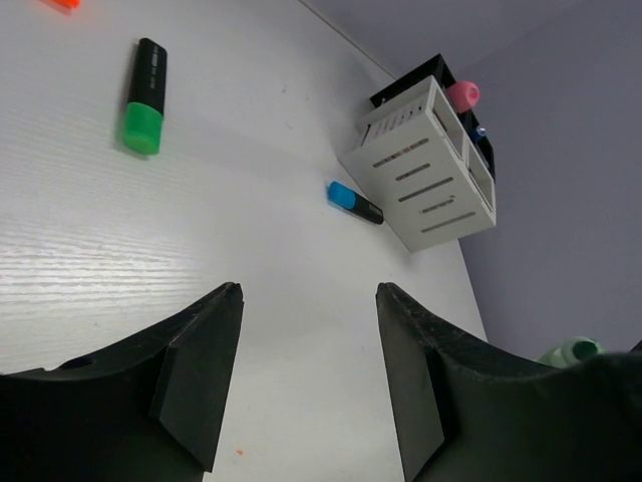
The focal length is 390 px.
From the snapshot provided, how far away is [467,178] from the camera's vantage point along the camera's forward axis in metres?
0.480

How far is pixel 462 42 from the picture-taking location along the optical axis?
77.9cm

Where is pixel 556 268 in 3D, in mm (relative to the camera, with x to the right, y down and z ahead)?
(425, 40, 712)

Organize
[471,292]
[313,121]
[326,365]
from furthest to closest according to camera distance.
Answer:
[471,292] > [313,121] > [326,365]

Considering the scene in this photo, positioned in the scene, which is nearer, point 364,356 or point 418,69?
point 364,356

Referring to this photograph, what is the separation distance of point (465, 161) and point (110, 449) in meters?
0.501

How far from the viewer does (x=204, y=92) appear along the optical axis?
360mm

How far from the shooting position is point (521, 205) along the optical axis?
760mm

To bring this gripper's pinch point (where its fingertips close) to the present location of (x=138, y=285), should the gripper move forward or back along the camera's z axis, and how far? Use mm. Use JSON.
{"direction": "forward", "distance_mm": 105}

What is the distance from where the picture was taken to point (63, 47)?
267mm

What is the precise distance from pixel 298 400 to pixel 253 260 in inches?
4.88

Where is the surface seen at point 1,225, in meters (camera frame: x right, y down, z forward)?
(-0.172, -0.011, 0.207)

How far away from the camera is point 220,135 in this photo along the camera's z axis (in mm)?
358

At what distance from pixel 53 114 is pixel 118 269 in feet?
0.350

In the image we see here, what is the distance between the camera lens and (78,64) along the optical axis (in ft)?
0.889

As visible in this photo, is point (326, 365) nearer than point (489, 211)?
Yes

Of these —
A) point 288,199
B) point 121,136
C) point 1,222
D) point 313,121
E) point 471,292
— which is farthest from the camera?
point 471,292

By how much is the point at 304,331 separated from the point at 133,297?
0.159 meters

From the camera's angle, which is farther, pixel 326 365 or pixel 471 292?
pixel 471 292

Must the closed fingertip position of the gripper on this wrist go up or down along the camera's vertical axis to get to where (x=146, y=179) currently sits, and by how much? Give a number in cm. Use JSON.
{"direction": "up", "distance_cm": 6.5}

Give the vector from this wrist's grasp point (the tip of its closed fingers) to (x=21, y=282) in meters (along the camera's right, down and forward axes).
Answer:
(-0.155, 0.003, 0.057)

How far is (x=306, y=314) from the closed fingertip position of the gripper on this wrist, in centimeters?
22.6

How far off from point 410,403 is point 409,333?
0.67 inches

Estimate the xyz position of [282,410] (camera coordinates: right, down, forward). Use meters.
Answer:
(-0.033, 0.131, 0.313)

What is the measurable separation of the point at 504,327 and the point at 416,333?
2.485 feet

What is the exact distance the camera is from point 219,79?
0.380 meters

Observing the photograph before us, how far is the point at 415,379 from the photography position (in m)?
0.089
